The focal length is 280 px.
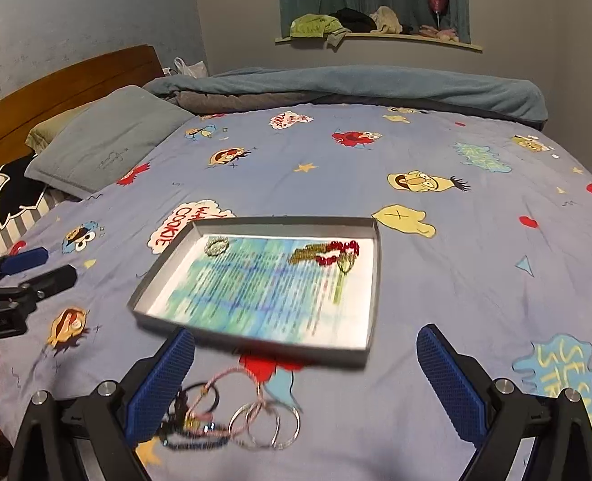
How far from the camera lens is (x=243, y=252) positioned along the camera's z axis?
0.401m

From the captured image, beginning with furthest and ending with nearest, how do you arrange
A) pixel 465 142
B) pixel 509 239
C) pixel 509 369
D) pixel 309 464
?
pixel 465 142, pixel 509 239, pixel 509 369, pixel 309 464

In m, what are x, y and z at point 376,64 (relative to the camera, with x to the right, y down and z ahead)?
(0.609, -1.370, 1.778)

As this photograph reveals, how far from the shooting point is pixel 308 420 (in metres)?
0.204

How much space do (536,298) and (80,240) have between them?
829 millimetres

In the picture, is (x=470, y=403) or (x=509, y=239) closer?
(x=470, y=403)

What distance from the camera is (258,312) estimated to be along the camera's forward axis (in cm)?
31.2

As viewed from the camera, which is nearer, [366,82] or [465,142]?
[465,142]

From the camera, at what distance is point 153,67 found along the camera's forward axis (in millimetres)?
1386

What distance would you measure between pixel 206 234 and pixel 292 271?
0.180m

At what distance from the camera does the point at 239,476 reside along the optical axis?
0.165 m

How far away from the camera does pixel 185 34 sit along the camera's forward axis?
1.655 m

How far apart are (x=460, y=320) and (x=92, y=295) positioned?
0.533m

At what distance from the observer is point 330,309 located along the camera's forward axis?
0.978ft

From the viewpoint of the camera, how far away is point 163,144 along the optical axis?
879mm

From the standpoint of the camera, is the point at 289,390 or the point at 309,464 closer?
the point at 309,464

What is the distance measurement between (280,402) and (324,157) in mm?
535

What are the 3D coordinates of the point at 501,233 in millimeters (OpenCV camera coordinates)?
(312, -14, 340)

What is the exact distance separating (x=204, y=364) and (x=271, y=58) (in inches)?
92.29

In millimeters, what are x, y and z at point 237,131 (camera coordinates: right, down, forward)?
(-198, -368, 873)

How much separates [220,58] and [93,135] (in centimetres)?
172.7

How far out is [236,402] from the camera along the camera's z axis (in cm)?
22.6

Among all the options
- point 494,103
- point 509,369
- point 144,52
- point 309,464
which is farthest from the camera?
point 144,52
